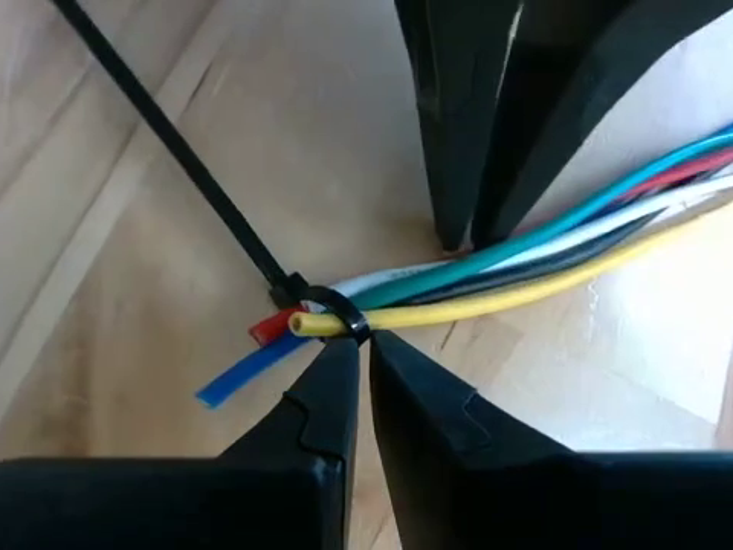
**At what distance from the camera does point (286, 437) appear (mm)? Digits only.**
61

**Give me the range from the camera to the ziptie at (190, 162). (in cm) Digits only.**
11.3

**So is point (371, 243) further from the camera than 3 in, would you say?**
Yes.

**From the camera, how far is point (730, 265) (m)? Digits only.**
0.170

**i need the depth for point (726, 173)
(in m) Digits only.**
0.176

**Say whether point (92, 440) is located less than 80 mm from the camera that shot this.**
No.

